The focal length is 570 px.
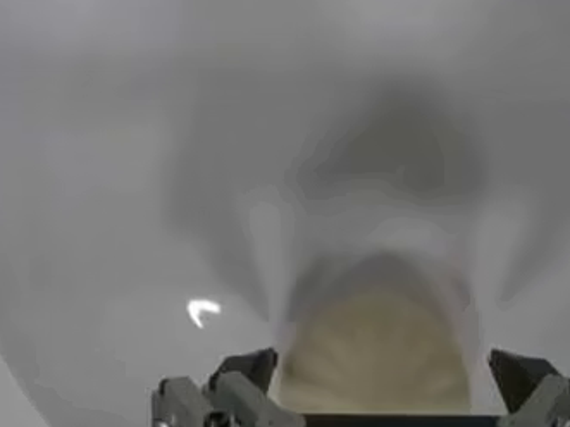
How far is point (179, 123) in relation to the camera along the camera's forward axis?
0.796 feet

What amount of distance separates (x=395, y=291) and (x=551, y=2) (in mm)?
144

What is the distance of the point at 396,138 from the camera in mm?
243

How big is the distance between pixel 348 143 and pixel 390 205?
0.107 feet

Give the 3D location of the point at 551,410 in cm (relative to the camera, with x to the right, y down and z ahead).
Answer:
(7.6, 5.6, 15.1)

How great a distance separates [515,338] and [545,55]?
128mm

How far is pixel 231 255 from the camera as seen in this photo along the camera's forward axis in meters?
0.25

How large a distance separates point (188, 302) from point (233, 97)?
0.09m

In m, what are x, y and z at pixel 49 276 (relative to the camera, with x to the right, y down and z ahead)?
(-0.094, 0.026, 0.240)

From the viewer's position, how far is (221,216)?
0.25m

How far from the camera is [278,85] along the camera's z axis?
9.55 inches

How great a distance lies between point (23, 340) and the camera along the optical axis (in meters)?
0.24

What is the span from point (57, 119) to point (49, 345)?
0.09 metres

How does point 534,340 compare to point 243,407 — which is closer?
point 243,407

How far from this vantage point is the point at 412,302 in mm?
254

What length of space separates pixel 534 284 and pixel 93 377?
0.641 feet

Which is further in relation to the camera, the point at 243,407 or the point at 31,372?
the point at 31,372

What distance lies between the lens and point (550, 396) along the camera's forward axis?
0.516 ft

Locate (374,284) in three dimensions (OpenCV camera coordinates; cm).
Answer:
(4.1, 3.3, 25.3)

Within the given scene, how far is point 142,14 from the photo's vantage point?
237 millimetres

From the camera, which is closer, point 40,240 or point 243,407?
point 243,407
